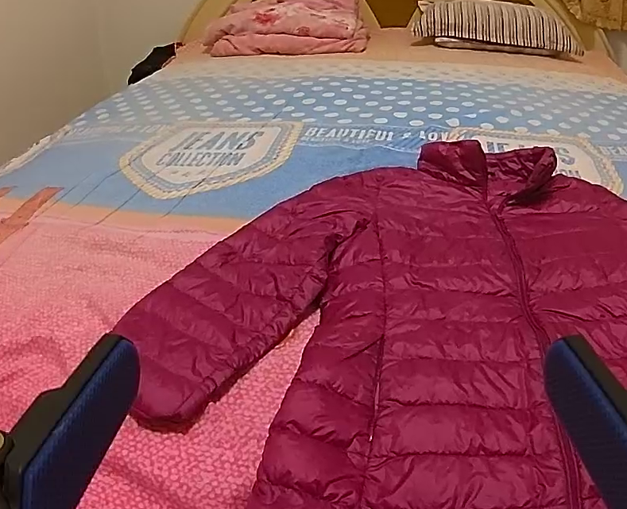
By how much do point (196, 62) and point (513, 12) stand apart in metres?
1.136

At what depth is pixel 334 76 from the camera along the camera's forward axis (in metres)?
1.235

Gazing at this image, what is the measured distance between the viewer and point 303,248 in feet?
1.746

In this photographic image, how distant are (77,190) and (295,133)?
0.413 metres

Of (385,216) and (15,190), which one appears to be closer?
(385,216)

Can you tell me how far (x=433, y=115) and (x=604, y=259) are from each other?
0.585 meters

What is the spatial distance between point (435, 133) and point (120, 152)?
59.9cm

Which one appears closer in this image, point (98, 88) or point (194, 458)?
point (194, 458)

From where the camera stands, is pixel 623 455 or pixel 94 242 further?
pixel 94 242

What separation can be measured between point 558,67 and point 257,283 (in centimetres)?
135.5

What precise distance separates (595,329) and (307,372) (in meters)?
0.268

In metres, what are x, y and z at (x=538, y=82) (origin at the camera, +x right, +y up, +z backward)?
(0.621, 0.461, -1.182)

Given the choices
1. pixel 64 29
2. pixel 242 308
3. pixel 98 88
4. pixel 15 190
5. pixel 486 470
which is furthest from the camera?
pixel 98 88

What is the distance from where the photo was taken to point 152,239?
604 millimetres

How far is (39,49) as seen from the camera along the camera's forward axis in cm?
168.0

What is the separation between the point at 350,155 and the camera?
800 mm

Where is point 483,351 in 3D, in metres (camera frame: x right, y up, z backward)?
(0.145, -0.087, -0.399)

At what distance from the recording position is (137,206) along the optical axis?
0.681 m

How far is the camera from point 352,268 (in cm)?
51.3

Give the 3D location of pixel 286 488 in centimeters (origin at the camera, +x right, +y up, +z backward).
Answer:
(-2.0, -16.2, -30.9)

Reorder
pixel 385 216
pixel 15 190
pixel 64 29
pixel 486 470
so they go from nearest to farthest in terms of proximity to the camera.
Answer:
pixel 486 470 < pixel 385 216 < pixel 15 190 < pixel 64 29

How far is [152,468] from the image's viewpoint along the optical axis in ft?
1.123

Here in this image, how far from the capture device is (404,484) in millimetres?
314
